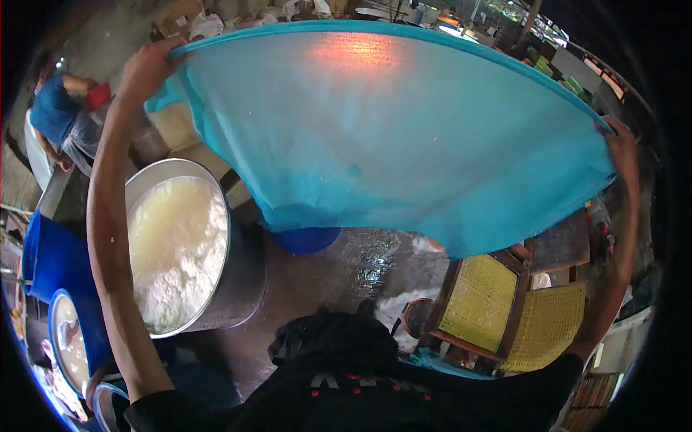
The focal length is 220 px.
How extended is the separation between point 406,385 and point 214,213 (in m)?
0.914

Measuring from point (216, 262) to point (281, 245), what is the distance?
74.5 centimetres

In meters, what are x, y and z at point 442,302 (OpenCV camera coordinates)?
(0.438, 0.345, 0.744)

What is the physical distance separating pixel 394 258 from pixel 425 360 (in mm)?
978

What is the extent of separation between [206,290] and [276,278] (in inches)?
28.92

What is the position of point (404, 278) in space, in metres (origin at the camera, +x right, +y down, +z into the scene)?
(0.542, 0.465, 1.531)

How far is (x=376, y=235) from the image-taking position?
1666 mm

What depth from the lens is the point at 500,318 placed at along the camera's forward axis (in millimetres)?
752

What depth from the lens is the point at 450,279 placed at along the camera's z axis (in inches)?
31.06

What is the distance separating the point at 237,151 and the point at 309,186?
20.2 cm

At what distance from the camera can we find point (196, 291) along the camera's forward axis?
716 millimetres

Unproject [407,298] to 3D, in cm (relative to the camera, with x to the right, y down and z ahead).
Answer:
(54.8, 59.8, 145.4)

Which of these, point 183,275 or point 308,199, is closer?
point 308,199

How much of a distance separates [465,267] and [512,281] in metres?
0.363

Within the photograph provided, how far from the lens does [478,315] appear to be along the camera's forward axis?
768 mm

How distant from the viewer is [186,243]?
796mm

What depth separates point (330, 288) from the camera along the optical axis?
142.6cm

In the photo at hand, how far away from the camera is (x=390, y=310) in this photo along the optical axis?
1.408 metres

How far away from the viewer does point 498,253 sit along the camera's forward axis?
2.955 ft
